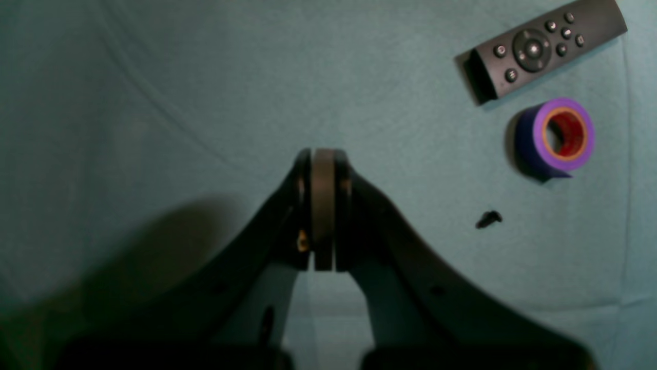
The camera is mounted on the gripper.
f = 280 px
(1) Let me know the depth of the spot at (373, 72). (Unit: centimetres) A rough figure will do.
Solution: Roughly 19 centimetres from the viewpoint.
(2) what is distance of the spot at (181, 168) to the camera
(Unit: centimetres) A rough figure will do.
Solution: The spot at (181, 168) sits about 16 centimetres away.
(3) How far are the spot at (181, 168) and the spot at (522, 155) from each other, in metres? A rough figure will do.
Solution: Roughly 0.23 metres.
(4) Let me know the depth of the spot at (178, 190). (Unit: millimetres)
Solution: 161 millimetres, roughly.
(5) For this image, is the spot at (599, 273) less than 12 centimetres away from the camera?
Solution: no
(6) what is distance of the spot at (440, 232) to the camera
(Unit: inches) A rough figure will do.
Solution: That's 8 inches.
